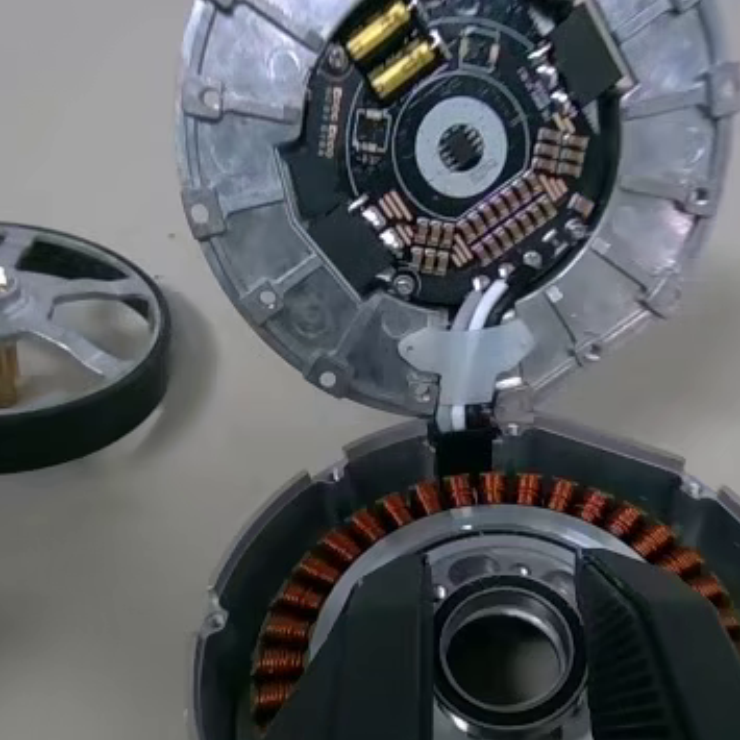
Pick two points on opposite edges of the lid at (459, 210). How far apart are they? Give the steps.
Actual size: about 9.1 cm
Edge pixels: (186, 210), (716, 210)
Size in pixels = 716 - 186 = 530 px
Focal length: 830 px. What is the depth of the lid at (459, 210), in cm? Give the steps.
Distance from the camera = focal length * actual size / size in pixels = 830 * 9.1 / 530 = 14.3 cm
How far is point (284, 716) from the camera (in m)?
0.070
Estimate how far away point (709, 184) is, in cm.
14.3
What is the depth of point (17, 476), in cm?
19.5
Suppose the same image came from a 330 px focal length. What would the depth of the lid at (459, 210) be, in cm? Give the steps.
Distance from the camera = focal length * actual size / size in pixels = 330 * 9.1 / 530 = 5.7 cm
